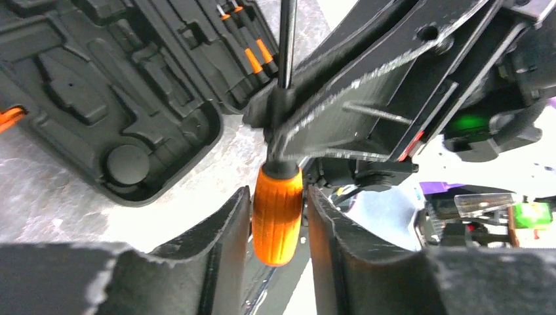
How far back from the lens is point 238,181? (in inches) 14.0 in
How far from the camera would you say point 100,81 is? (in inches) 9.7 in
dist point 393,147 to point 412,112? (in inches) 0.8 in
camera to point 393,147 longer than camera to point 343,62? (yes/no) Yes
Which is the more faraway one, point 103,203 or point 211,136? Point 211,136
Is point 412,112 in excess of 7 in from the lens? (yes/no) No
